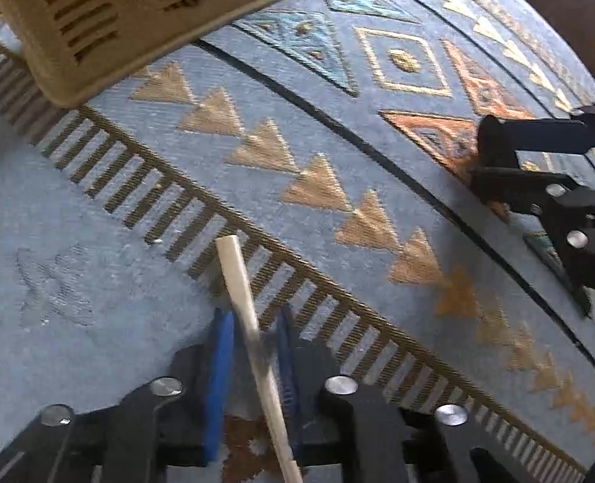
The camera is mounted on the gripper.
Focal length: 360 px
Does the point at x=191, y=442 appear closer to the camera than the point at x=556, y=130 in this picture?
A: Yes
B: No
A
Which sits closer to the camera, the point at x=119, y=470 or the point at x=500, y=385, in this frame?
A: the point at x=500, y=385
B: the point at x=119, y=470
B
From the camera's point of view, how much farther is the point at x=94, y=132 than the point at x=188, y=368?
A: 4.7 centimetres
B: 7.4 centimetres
A
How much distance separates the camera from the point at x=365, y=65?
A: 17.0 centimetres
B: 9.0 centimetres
A
